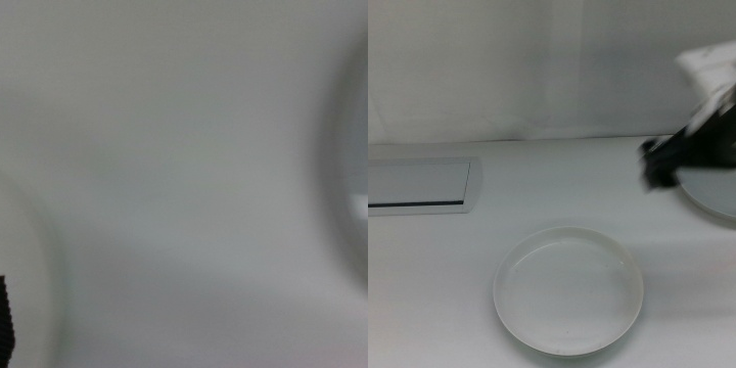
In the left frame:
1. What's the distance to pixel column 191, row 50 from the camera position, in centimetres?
27.7 cm.
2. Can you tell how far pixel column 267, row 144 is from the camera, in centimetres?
26.5 cm.
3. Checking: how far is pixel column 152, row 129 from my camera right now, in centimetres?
27.0 cm.
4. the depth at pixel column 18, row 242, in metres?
0.257 m.
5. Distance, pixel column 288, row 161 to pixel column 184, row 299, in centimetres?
9.8 cm.
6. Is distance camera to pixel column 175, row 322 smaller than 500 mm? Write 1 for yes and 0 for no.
1
